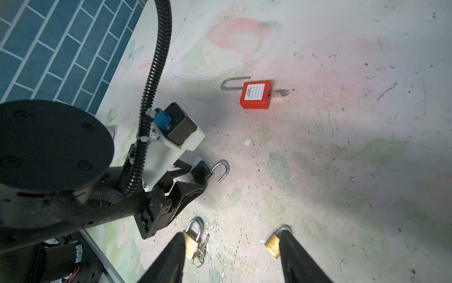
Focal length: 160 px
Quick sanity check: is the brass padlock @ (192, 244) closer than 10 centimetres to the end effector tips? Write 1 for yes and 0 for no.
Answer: 0
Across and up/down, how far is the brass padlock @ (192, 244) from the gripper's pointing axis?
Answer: left: 5.7 centimetres, down: 15.1 centimetres
